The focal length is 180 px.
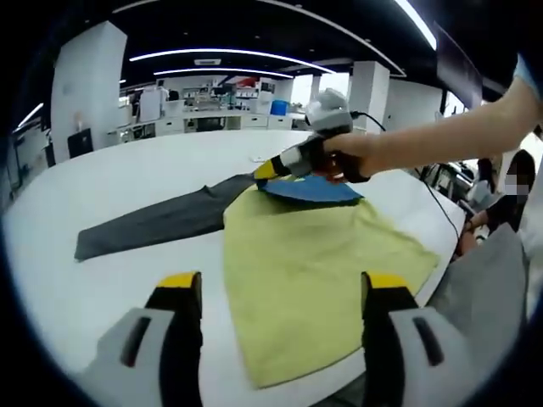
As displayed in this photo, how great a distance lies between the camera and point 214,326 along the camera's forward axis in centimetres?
14.5

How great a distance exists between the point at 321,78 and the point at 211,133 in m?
6.600

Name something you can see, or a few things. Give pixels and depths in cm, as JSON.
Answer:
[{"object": "white counter", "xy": [127, 178], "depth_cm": 39.9}, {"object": "yellow-and-blue garment", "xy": [314, 271], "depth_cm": 22.6}, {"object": "dark grey template", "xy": [161, 222], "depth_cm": 27.1}]

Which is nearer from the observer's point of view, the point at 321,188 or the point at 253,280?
the point at 253,280

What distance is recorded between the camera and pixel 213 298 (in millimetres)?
175

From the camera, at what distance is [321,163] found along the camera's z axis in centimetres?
25.9

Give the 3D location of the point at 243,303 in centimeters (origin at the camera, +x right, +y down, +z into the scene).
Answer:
(-4.0, 11.9, 17.6)

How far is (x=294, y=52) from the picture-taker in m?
4.096

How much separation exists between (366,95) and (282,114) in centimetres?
259.6

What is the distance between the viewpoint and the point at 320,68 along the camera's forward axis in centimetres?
489.1

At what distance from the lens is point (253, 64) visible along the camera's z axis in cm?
527.2

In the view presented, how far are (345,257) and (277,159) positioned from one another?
7.20 inches

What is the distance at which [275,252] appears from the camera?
0.820 ft

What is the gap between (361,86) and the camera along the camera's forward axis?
11.696ft

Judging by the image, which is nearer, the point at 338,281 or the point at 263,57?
the point at 338,281

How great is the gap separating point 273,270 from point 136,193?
0.380 meters

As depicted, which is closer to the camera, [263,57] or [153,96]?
[153,96]

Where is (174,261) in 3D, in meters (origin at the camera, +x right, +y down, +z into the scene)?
(-0.147, 0.087, 0.209)
